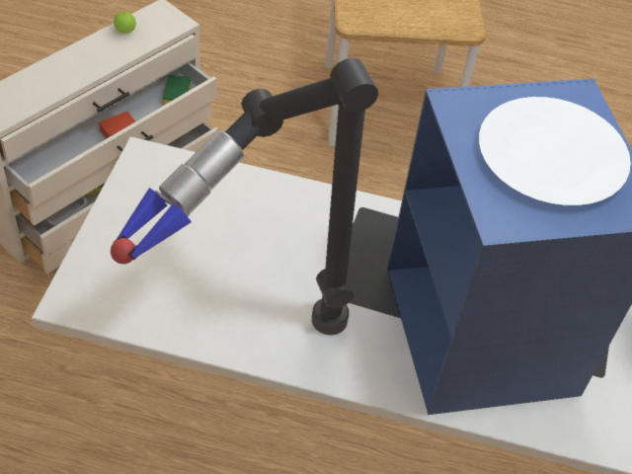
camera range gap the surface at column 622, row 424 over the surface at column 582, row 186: 0.3 m.
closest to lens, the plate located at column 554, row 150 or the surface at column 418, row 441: The plate located at column 554, row 150.
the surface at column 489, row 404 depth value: 1.8 m.
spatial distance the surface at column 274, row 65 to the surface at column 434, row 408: 1.9 m.
